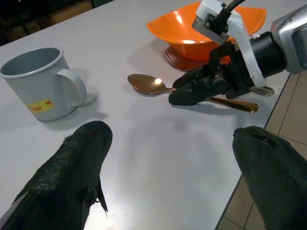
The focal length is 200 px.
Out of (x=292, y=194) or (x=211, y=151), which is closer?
(x=292, y=194)

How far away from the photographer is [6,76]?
8.26 inches

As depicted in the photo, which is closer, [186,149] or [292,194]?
[292,194]

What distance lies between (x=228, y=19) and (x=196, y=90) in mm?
89

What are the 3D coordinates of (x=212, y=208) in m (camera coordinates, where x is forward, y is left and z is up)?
(0.174, -0.052, -0.082)

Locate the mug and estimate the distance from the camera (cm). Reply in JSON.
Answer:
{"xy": [36, 82], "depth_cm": 21.5}

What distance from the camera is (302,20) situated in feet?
0.534

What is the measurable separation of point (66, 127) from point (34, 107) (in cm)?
4.5

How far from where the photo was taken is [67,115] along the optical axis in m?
0.271

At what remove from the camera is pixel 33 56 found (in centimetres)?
25.5

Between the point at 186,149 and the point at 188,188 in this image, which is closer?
the point at 188,188

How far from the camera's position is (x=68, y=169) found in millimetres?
62

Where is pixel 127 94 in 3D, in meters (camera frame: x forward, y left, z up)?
(0.296, 0.040, 0.033)

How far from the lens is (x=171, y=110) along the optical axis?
0.263 meters

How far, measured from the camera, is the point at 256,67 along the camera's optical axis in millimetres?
192

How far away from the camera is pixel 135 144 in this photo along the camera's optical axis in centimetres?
23.1

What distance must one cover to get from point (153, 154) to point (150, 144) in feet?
0.048
